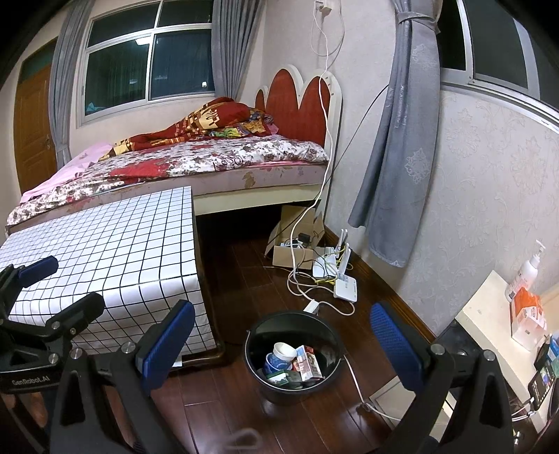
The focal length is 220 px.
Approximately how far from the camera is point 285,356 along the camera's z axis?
1.736ft

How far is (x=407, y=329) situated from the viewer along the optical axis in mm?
79

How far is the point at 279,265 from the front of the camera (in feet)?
3.447

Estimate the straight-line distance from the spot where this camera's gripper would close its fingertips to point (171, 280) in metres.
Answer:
0.315

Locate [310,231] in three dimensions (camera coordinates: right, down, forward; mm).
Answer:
(167, -55, 1241)

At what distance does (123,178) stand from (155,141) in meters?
0.916

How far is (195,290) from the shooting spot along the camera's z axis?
0.389 meters

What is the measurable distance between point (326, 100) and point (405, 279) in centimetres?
96.7

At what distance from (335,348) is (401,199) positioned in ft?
1.507

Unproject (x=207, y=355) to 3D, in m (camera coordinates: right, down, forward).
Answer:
(-0.226, 0.351, 0.559)

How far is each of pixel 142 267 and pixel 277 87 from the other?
1659 mm

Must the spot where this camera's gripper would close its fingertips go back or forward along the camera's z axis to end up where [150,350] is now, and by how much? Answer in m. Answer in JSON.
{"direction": "back", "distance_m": 0.065}

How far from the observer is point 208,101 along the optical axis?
5.937 feet

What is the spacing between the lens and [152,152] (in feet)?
3.523

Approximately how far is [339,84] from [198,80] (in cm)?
167.0

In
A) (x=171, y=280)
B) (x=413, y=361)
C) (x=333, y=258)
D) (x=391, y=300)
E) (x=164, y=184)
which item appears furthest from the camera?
(x=333, y=258)

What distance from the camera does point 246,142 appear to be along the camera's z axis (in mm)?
1297

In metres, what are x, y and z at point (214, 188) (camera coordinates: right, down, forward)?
(-0.294, -0.229, 0.894)

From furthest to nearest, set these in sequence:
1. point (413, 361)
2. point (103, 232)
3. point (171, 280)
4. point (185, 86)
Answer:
1. point (185, 86)
2. point (103, 232)
3. point (171, 280)
4. point (413, 361)

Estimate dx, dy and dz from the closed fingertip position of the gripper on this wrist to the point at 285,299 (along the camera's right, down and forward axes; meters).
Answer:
(0.014, 0.217, 0.777)

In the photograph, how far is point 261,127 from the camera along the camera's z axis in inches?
59.13

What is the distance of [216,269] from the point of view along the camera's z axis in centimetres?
102.3

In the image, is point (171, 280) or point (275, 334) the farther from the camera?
point (275, 334)

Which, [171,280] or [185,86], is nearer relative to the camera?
[171,280]

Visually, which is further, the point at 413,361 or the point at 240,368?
the point at 240,368

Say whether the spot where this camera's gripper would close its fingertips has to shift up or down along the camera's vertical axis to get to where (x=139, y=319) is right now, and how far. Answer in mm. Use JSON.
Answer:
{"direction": "down", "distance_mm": 132}

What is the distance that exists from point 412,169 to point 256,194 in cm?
70.2
